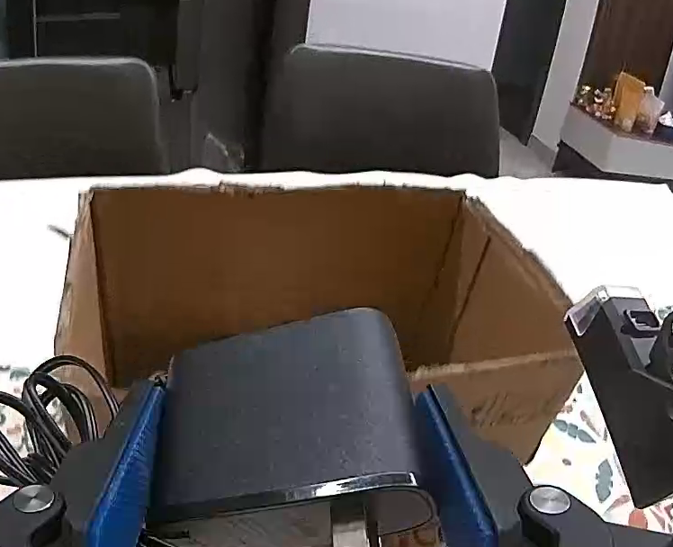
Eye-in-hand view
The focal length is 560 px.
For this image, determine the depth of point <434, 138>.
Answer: 0.86 meters.
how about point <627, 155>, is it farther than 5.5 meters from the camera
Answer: No.
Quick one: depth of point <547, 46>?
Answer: 2.82 meters.
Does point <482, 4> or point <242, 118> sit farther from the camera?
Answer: Point <242, 118>.
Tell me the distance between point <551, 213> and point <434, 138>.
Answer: 0.25 meters.
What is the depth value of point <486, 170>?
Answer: 0.89 meters.
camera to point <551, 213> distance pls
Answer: 0.68 meters.
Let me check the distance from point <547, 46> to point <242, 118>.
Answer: 2.06 meters.
